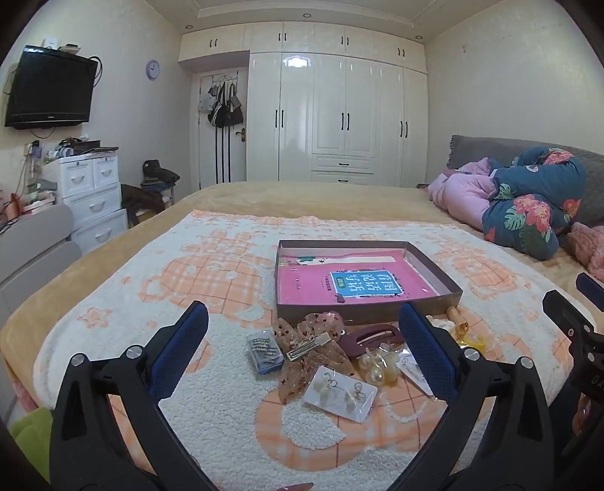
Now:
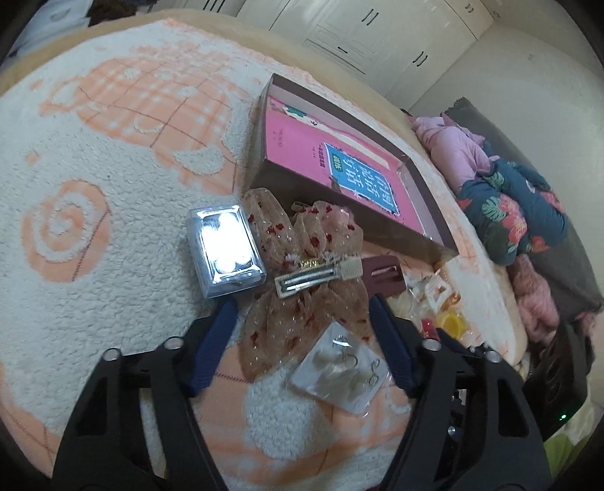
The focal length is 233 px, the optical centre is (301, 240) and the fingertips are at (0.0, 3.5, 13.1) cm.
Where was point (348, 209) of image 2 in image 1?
[333, 311]
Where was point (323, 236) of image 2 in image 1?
[309, 329]
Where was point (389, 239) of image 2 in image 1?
[383, 315]
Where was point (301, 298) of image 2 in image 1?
[302, 359]
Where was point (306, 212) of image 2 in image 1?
[301, 321]
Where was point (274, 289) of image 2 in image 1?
[287, 358]
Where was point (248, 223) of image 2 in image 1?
[274, 336]
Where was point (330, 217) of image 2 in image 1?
[317, 319]
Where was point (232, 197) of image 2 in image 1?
[271, 327]
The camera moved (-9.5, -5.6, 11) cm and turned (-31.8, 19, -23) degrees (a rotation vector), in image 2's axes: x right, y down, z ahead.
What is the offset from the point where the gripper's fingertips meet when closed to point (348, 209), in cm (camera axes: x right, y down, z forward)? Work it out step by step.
Same point in image 1: (333, 311)
Lens distortion: small
Corrected for the turn = (333, 311) rotated by (31.8, -19, 23) degrees = (251, 171)
Disparity in x = 251 - 348 = -97 px
Pixels from centre = 251 - 301 = -50 px
Depth = (focal length * move right - pixels from centre * move ahead) / disparity = (233 * (-9.5) - (-50) * 11) / (-97) = (-2213.5 - (-550)) / (-97) = -1663.5 / (-97) = 17.1 cm
Right of the camera = (x - centre x) * depth / focal length = (348 - 301) * 17.1 / 233 = 3.4 cm
Down from the camera = (y - centre y) * depth / focal length = (209 - 240) * 17.1 / 233 = -2.3 cm
From the fingertips = (right, down, depth) - fingertips = (3.4, -2.3, 17.1) - (0.0, 3.5, 13.1) = (3.4, -5.8, 4.0) cm
Between the fingers? no
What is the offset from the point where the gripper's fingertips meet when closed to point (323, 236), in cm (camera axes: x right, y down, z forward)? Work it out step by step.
Same point in image 1: (309, 329)
Lens distortion: small
Corrected for the turn = (309, 329) rotated by (31.8, -19, 23) degrees = (221, 178)
Disparity in x = 221 - 323 = -102 px
Pixels from centre = 221 - 301 = -80 px
Depth = (focal length * move right - pixels from centre * move ahead) / disparity = (233 * (-9.5) - (-80) * 11) / (-102) = (-2213.5 - (-880)) / (-102) = -1333.5 / (-102) = 13.1 cm
Right of the camera = (x - centre x) * depth / focal length = (323 - 301) * 13.1 / 233 = 1.2 cm
Down from the camera = (y - centre y) * depth / focal length = (236 - 240) * 13.1 / 233 = -0.2 cm
From the fingertips = (right, down, depth) - fingertips = (1.2, -0.2, 13.1) - (0.0, 3.5, 13.1) = (1.2, -3.7, 0.0) cm
Between the fingers? no
